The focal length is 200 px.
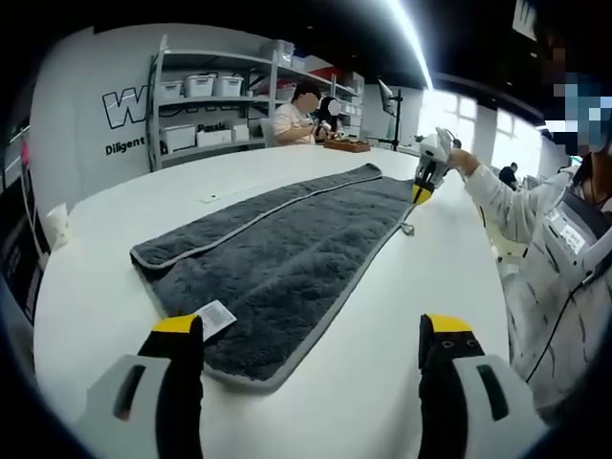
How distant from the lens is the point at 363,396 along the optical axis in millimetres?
111

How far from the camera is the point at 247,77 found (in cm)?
234.0

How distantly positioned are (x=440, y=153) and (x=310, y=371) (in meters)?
0.487

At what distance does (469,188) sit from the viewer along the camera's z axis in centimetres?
42.7

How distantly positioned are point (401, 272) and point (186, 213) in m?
0.396

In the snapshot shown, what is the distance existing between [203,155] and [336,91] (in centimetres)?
308.8

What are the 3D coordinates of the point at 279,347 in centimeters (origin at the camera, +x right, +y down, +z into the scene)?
(-2.4, 9.5, 14.1)

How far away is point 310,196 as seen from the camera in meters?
0.439

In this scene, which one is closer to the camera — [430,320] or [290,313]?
[430,320]

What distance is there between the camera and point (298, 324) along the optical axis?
165 millimetres

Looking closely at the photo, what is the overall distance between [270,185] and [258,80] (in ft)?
10.124

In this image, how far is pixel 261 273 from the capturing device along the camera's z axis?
0.218 metres

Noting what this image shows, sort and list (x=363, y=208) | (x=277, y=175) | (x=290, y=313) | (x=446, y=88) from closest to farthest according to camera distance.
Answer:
(x=290, y=313) → (x=363, y=208) → (x=277, y=175) → (x=446, y=88)

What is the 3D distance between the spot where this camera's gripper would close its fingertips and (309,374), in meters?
0.064

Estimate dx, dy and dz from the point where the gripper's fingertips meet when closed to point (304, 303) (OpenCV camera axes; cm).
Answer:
(-0.2, 2.2, 6.4)

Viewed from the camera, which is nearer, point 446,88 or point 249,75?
point 249,75

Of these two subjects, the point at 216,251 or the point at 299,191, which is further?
the point at 299,191

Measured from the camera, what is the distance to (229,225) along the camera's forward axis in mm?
303

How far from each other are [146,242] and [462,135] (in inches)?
243.42

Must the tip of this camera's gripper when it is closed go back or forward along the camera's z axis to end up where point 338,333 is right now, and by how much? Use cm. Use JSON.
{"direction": "forward", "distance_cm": 4.1}

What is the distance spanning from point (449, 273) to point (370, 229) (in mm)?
150

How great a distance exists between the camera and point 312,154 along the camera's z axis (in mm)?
1029

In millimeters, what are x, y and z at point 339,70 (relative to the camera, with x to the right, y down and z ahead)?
(759, -3935, 3834)

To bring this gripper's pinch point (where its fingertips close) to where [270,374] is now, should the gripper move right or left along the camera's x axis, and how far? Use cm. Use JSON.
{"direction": "left", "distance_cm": 2.6}

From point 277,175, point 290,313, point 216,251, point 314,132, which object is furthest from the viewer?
point 314,132

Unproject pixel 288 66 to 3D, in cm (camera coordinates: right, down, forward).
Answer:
(-29.9, -231.6, 218.2)

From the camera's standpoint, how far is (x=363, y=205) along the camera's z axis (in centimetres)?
42.1
